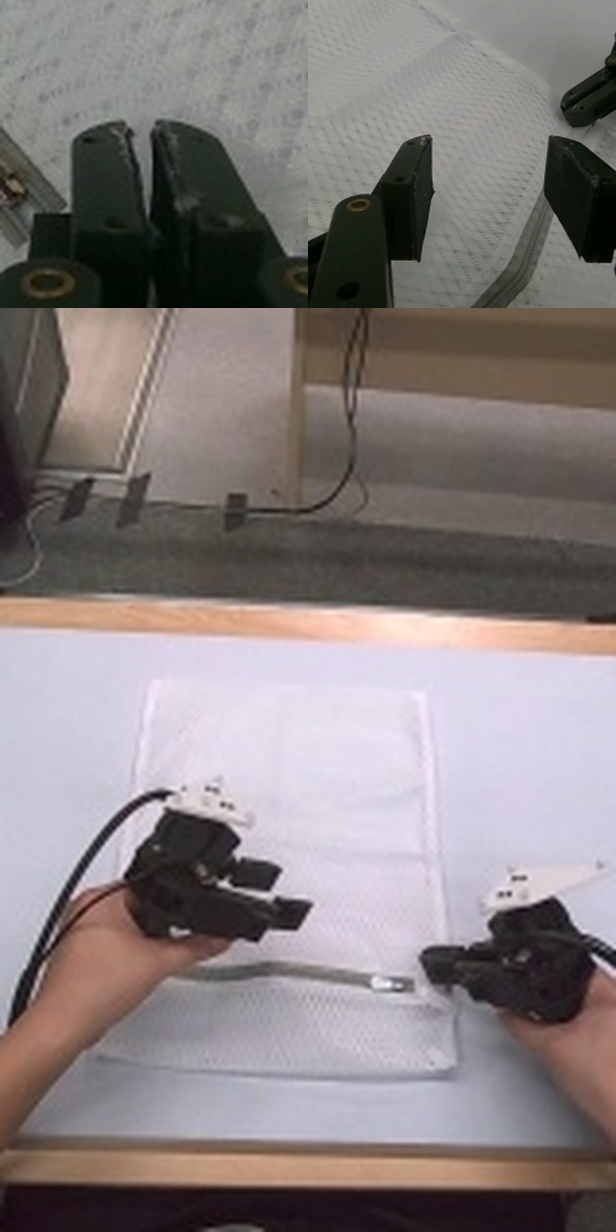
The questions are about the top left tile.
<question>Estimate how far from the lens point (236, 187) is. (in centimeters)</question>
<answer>8.1 centimeters.</answer>
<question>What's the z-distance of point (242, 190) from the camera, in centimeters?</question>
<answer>8.0 centimeters.</answer>
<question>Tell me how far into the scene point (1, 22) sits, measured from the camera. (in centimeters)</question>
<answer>14.4 centimeters.</answer>
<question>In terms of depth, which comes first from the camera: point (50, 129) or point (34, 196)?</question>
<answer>Point (34, 196).</answer>
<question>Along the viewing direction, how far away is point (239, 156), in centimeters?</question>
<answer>12.1 centimeters.</answer>
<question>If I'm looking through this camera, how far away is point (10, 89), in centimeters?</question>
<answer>13.6 centimeters.</answer>
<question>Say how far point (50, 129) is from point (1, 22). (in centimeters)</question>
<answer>3.0 centimeters.</answer>
